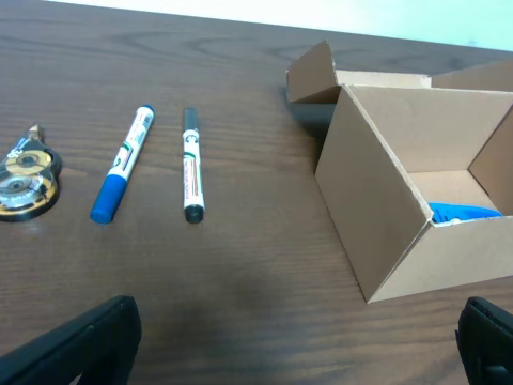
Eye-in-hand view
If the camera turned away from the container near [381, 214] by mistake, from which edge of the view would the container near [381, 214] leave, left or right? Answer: right
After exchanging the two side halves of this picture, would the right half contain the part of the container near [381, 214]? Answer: no
